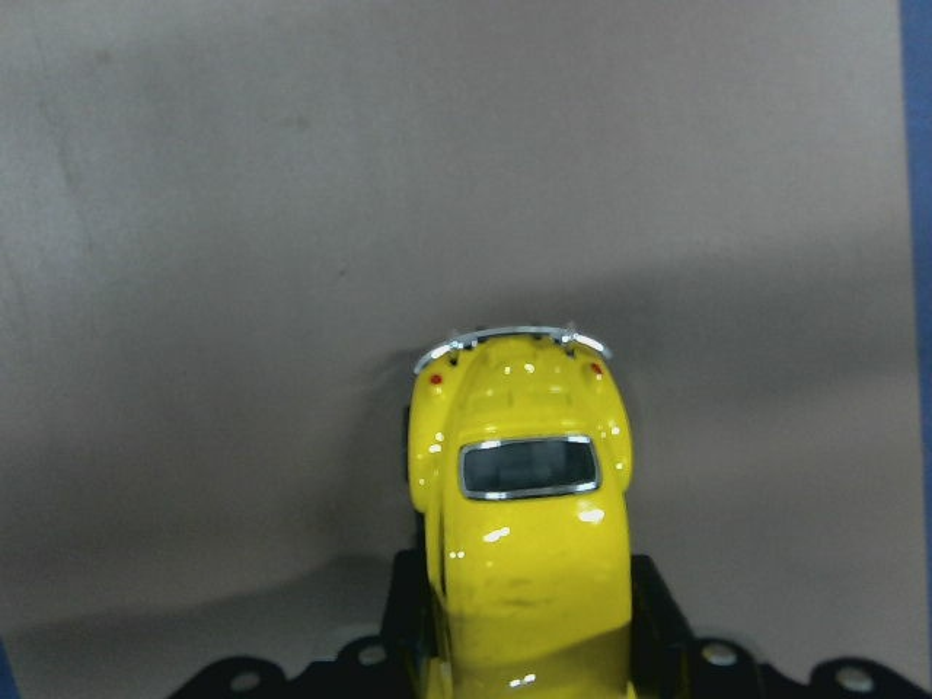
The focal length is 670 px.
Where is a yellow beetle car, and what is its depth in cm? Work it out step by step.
Location: (519, 436)
Endpoints: (421, 513), (625, 512)
Apparent span = sqrt((625 - 421)^2 + (513 - 512)^2) = 204 px
Real span ≈ 4.0 cm
Distance from the camera = focal length * real span / apparent span = 670 * 4.0 / 204 = 13.1 cm
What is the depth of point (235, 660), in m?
0.107
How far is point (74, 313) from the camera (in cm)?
15.7
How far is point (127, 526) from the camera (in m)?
0.166
